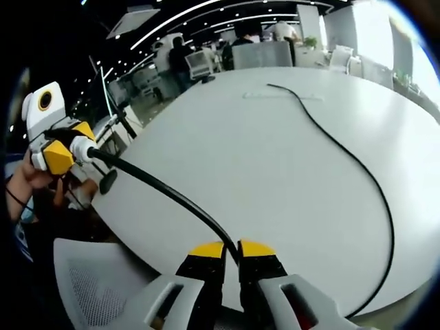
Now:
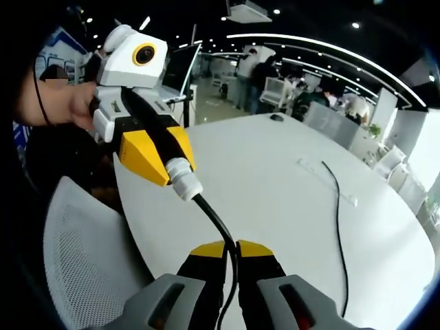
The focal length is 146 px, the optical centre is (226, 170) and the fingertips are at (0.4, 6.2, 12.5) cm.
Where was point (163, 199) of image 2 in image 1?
[139, 202]
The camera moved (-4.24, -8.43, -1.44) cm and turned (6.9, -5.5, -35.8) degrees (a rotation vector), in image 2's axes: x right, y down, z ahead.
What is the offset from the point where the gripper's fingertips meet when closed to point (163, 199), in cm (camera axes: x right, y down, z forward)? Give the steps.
Match in image 1: (139, 202)
Lens distortion: too large to triangulate
Depth ≈ 32.5 cm
Right of the camera ≈ -15.4 cm
Down from the camera ≈ 7.0 cm
From the fingertips = (right, down, depth) - fingertips = (-15.4, 7.0, 32.5) - (0.4, 6.2, 12.5) = (-15.8, 0.8, 20.0) cm
If I closed now, would that point be between the fingertips? no
